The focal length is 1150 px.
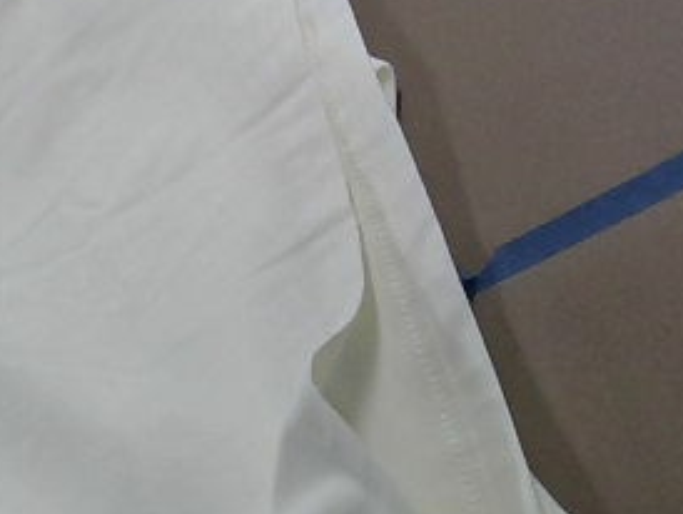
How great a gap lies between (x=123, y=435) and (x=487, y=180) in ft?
0.481

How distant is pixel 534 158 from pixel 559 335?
0.177ft

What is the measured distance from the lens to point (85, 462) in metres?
0.385

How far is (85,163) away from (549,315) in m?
0.196

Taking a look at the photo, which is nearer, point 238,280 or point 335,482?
point 335,482

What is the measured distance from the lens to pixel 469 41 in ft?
1.198

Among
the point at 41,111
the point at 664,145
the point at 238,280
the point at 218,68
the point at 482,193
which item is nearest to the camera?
the point at 664,145

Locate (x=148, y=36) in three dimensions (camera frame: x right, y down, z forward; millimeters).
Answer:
(-73, -83, 438)

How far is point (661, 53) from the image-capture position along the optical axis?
33.2 cm

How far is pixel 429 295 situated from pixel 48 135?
0.618 ft

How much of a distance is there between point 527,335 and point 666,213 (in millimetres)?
50

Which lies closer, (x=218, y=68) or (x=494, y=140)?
(x=494, y=140)

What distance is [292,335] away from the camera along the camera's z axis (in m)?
0.361

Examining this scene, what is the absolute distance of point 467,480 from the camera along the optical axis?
1.032 ft

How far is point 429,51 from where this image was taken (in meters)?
0.372

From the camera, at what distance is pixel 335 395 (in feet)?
1.120

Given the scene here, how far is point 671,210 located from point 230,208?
0.145m

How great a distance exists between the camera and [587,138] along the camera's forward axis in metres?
0.335

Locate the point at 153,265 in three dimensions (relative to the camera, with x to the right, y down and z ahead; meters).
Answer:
(-0.066, 0.003, 0.400)

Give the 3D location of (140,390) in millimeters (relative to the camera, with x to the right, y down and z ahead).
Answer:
(-68, 45, 384)

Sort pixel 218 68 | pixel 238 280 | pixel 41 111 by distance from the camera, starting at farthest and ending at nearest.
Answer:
pixel 41 111
pixel 218 68
pixel 238 280

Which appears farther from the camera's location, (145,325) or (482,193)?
(145,325)

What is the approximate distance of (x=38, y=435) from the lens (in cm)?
39.9
